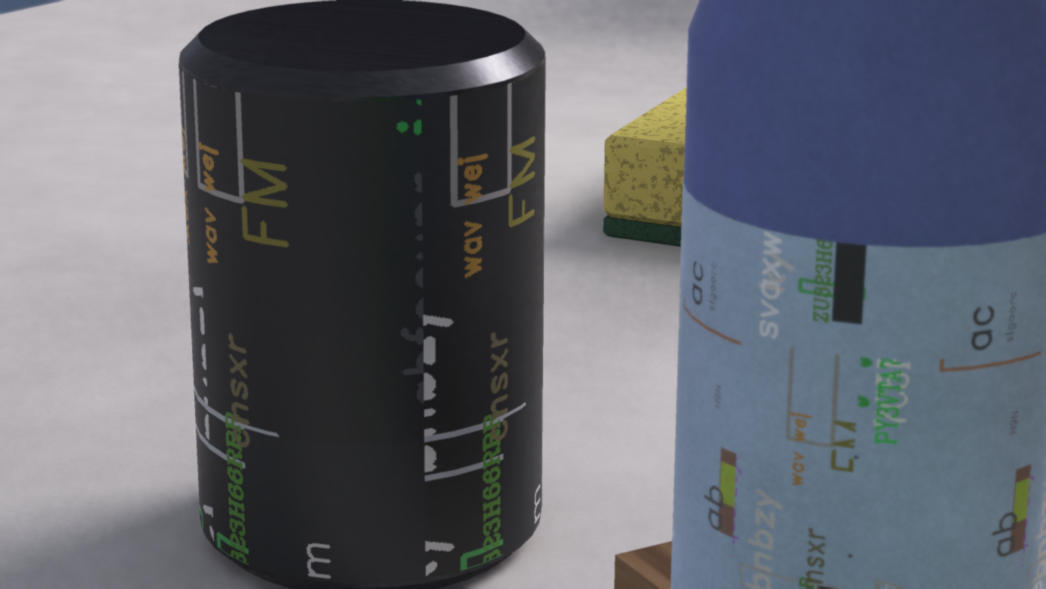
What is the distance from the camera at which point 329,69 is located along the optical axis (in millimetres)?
418

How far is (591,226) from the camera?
69.2 centimetres

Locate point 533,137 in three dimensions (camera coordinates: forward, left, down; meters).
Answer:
(0.442, -0.002, -0.031)

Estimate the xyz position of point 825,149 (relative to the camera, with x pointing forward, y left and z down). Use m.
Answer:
(0.301, -0.041, -0.020)

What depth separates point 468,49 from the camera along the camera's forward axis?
0.435 metres

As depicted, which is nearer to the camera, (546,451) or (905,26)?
(905,26)

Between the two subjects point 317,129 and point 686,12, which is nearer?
point 317,129

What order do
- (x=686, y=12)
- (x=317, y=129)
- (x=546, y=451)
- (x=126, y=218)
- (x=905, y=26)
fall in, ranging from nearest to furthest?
1. (x=905, y=26)
2. (x=317, y=129)
3. (x=546, y=451)
4. (x=126, y=218)
5. (x=686, y=12)

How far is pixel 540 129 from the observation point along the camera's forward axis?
44.7 centimetres

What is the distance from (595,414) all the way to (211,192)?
0.477 ft

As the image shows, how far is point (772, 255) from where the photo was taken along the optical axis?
31.0 cm

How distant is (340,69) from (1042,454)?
161 mm

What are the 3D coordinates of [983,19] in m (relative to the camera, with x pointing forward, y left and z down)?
(0.295, -0.061, -0.037)

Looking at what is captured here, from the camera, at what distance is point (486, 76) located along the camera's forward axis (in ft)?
1.397

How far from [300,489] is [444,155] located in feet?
0.245

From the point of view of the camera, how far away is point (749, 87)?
30.6 cm

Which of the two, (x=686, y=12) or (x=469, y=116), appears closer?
(x=469, y=116)

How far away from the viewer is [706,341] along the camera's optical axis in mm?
324

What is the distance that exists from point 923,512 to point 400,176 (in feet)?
0.470

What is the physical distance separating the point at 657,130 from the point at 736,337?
0.364 m

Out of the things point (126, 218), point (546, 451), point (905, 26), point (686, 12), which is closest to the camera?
point (905, 26)

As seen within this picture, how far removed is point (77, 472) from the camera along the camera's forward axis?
1.681 feet

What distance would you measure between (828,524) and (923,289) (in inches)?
1.49
